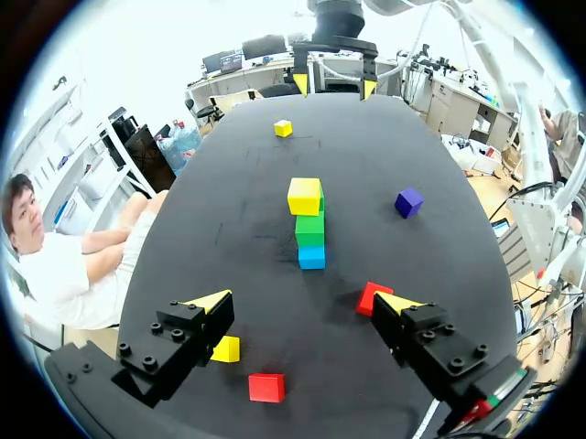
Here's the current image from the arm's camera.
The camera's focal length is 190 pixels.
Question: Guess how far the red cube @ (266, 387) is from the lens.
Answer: 13.7 centimetres or so.

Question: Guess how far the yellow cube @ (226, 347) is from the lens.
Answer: 16.2 centimetres or so.

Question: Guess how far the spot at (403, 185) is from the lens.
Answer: 30.7 centimetres or so.

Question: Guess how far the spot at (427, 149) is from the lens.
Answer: 37.0 centimetres or so.

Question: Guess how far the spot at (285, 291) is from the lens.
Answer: 22.5 centimetres or so.

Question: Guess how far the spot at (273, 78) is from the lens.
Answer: 221.0 centimetres or so.

